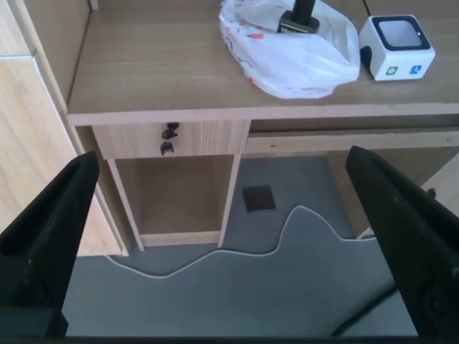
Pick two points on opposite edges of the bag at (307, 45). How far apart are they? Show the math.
True size ≈ 24.4 cm
Opposite edges: (227, 45), (357, 45)
Size in the image = 357 - 227 = 130 px
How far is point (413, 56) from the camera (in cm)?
57.1
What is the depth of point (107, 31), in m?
0.677
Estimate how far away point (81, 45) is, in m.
0.649
